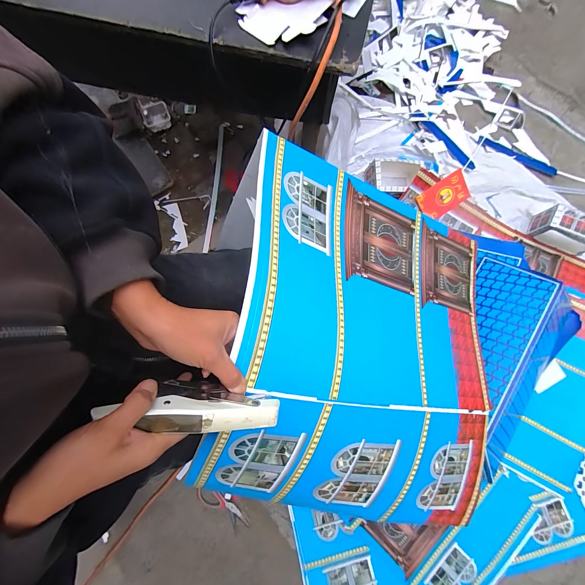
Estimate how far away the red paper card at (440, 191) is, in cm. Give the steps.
Endpoints: (420, 211), (465, 182)
Actual size: about 16.2 cm
Size in the image = sqrt((465 - 420)^2 + (211 - 182)^2) = 54 px
Focal length: about 280 px
Depth = focal length * actual size / size in the image = 280 * 16.2 / 54 = 84.0 cm
